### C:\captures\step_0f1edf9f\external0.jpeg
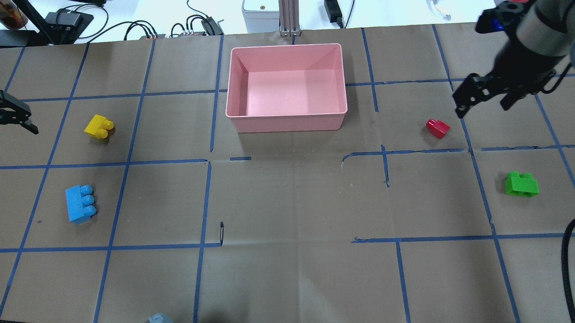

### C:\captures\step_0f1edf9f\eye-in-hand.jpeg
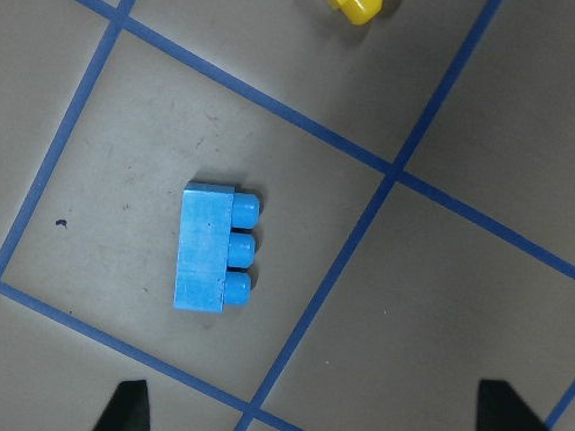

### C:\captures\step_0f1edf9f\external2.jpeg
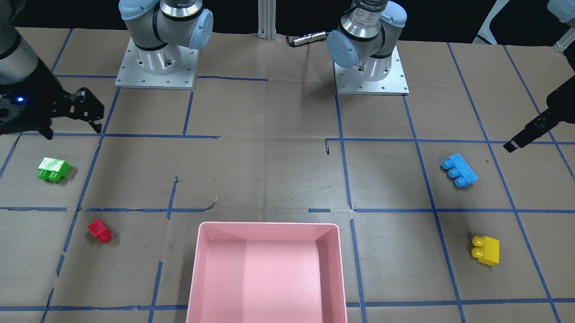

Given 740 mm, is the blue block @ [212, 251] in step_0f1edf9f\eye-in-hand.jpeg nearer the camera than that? yes
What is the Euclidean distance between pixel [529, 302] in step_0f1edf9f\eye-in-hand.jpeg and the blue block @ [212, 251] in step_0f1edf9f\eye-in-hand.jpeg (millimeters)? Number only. 272
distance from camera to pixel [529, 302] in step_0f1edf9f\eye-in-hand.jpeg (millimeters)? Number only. 465
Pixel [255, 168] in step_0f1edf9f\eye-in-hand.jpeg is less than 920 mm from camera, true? yes
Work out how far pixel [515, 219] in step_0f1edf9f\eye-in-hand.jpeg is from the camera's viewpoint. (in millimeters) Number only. 447
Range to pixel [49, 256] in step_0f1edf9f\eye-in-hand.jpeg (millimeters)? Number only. 433
